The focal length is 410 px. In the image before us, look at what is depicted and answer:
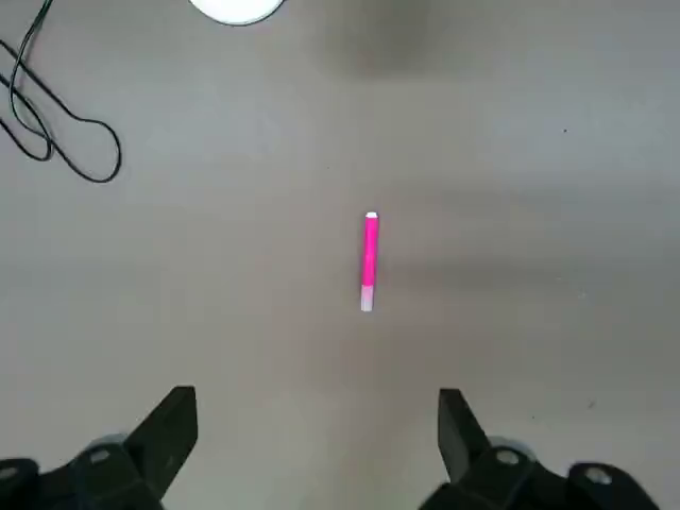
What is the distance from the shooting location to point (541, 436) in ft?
2.020

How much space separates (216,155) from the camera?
520 millimetres

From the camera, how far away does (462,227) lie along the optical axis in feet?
1.773

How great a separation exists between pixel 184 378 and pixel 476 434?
567 mm

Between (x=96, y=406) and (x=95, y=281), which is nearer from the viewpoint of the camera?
(x=95, y=281)

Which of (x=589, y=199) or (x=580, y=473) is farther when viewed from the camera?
(x=589, y=199)

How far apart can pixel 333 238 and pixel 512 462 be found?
46.0cm

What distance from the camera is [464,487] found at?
0.082 meters

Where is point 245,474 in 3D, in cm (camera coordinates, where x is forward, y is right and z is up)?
(63.3, -14.8, -33.0)

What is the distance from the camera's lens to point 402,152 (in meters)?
0.518

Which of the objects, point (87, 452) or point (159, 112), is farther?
point (159, 112)

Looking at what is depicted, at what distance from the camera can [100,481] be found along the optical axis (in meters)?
0.087

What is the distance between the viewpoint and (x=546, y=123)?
20.06 inches

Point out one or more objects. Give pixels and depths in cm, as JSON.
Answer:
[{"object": "pink pen", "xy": [369, 260], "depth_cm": 54.2}]

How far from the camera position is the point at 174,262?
1.815ft

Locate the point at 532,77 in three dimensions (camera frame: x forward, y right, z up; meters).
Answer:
(0.497, 0.232, 0.223)

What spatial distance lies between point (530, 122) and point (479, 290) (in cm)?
22.4

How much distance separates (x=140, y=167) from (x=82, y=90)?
0.365 ft
